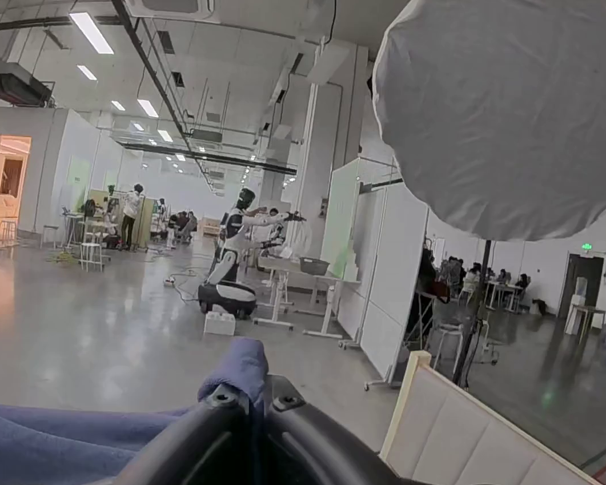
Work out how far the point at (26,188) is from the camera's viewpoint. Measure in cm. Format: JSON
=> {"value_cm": 501.3}
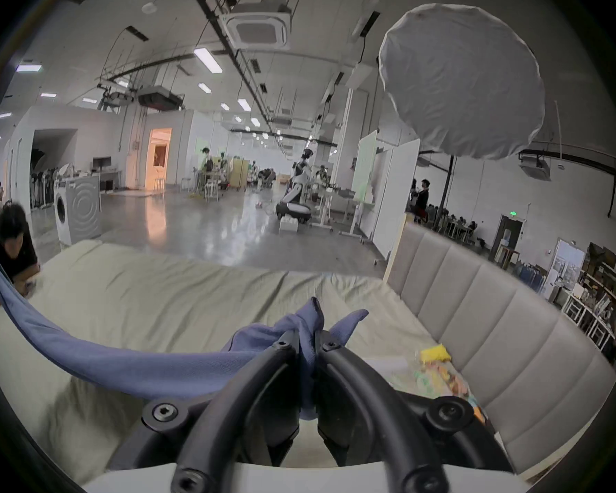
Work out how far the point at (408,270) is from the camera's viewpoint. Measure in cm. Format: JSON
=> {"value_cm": 82.4}
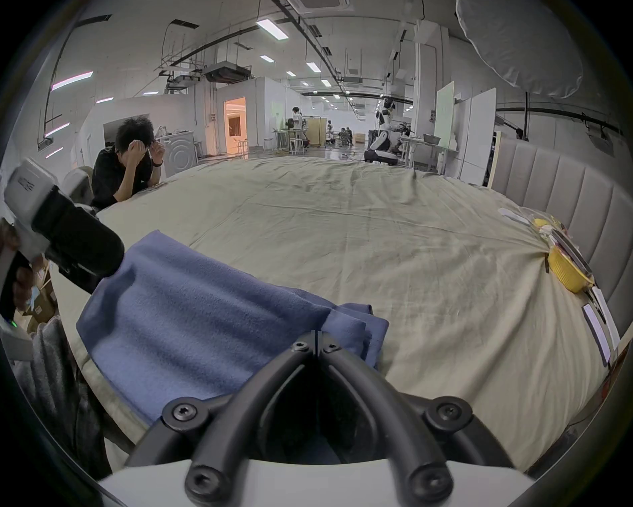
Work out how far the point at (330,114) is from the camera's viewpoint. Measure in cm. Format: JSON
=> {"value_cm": 575.7}
